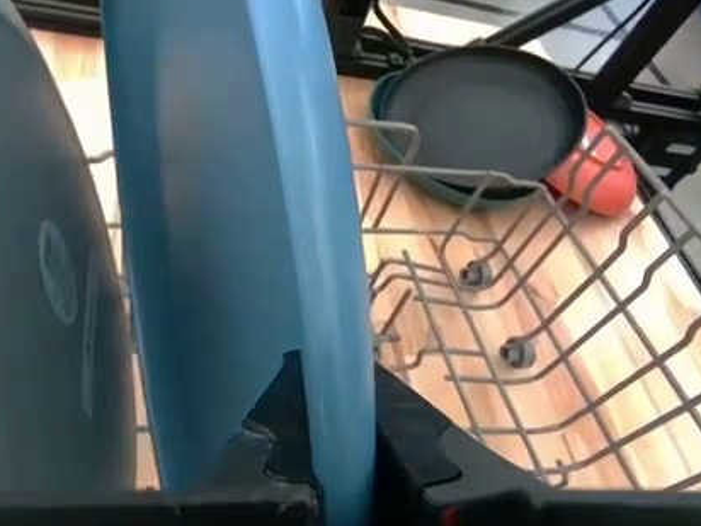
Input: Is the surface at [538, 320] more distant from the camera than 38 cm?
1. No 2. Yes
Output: 2. Yes
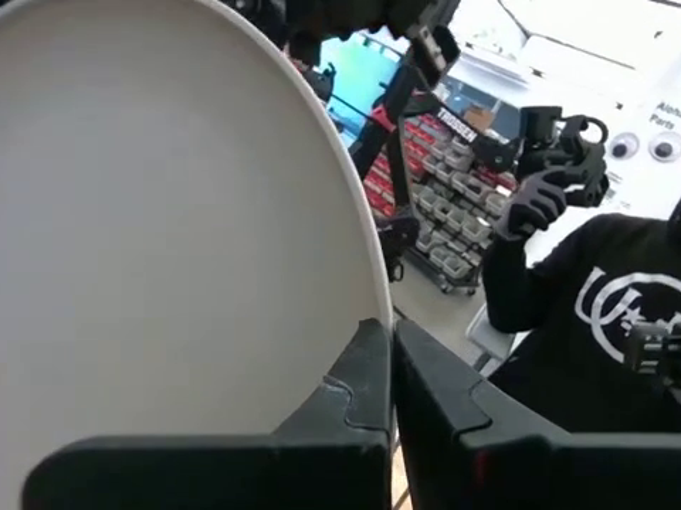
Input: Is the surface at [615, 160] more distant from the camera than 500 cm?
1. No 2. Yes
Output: 1. No
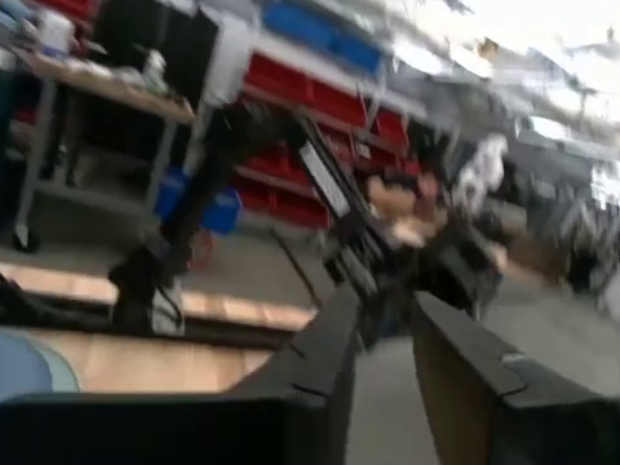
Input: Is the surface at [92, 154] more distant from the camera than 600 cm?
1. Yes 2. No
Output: 2. No
